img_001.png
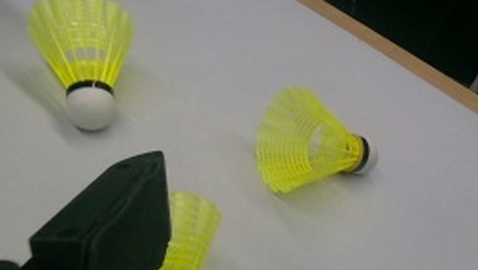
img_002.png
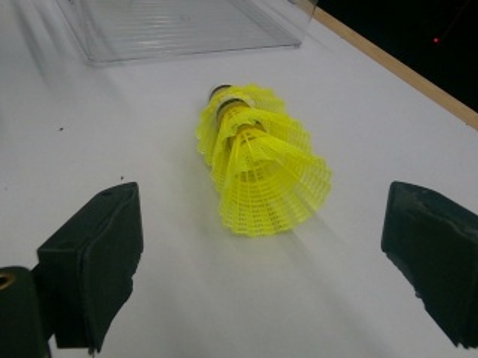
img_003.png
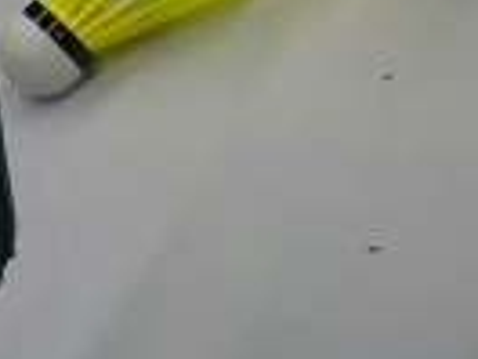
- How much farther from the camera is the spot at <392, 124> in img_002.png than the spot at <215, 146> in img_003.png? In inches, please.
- 3.8 inches.
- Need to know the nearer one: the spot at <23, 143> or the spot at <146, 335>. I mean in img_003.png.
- The spot at <146, 335>.
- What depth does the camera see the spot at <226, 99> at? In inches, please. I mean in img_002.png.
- 8.6 inches.
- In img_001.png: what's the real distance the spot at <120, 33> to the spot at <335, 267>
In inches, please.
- 7.9 inches.
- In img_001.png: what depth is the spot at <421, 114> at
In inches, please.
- 14.5 inches.
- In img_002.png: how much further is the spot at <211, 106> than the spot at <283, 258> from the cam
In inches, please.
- 1.3 inches.
